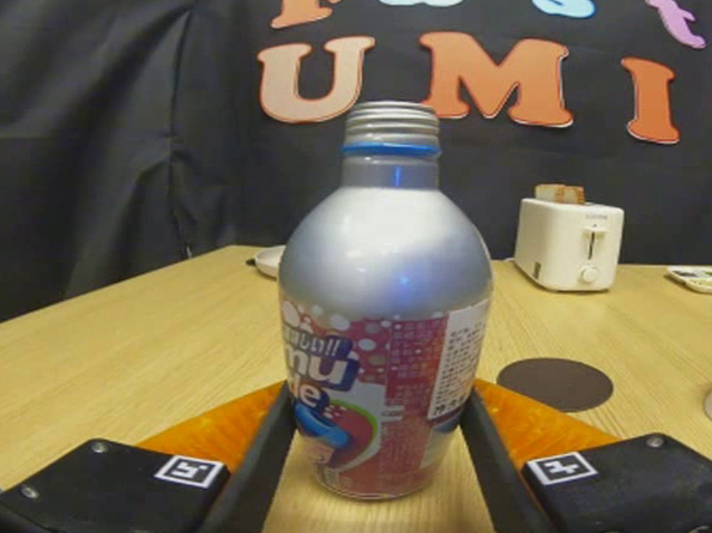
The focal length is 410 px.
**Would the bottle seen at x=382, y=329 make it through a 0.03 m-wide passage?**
No.

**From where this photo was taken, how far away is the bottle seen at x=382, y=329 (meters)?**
0.097 m.

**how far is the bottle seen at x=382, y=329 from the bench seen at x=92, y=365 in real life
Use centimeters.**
26.6 cm.

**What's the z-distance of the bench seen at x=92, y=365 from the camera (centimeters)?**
24.0 cm.

